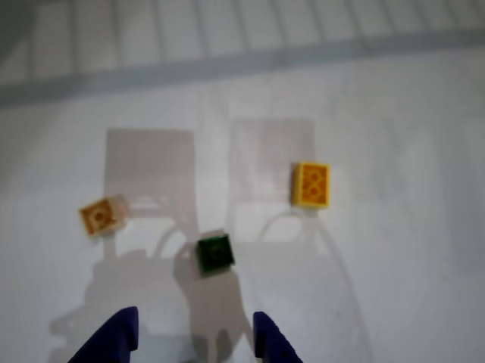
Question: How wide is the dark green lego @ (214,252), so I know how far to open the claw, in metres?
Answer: 0.02

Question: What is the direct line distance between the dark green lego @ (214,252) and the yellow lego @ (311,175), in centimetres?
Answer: 7

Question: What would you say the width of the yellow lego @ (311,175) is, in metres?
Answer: 0.02

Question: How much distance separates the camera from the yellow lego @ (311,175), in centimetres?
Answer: 16

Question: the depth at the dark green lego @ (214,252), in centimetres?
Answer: 15

